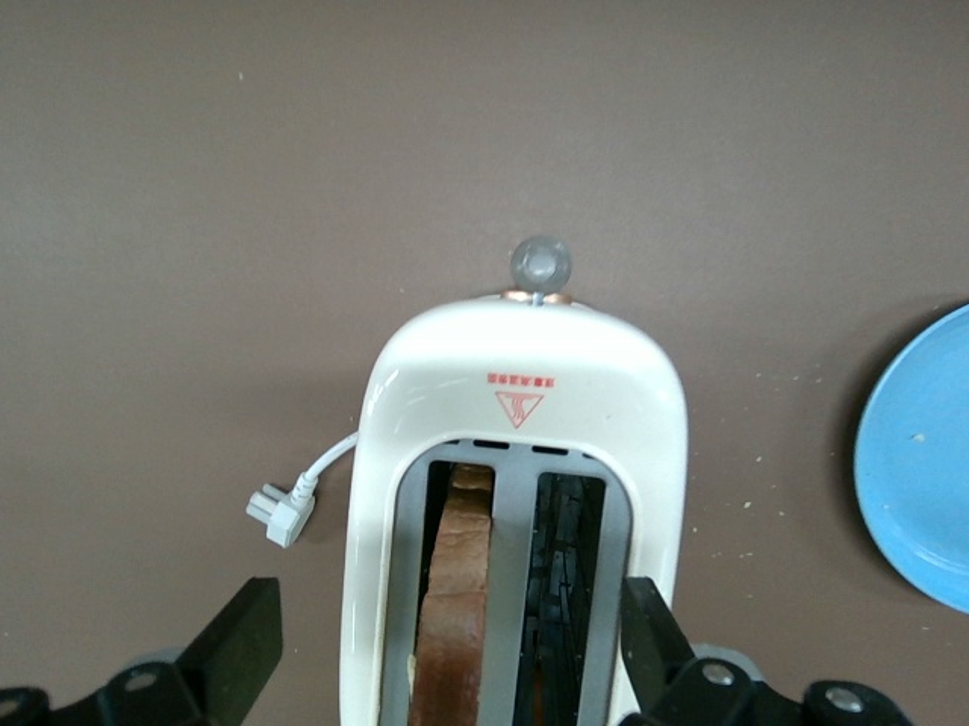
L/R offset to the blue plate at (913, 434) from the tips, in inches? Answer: 10.6in to the right.
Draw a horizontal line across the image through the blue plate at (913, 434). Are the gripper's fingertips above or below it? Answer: Below.
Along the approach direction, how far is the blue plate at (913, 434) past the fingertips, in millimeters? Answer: 192mm.
